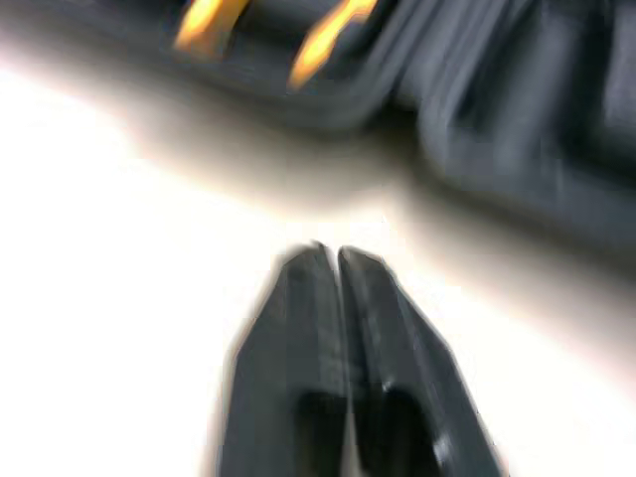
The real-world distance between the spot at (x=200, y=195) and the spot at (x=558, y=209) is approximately 9.6 centimetres.
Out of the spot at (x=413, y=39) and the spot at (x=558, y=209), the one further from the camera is the spot at (x=413, y=39).
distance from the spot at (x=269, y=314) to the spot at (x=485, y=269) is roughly 6.0 centimetres
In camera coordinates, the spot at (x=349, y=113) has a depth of 10.1 centimetres.
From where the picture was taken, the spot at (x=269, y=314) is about 6.6 centimetres away.
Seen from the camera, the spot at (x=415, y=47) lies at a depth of 10.9 centimetres.
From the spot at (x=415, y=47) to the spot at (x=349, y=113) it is 3.0 centimetres.
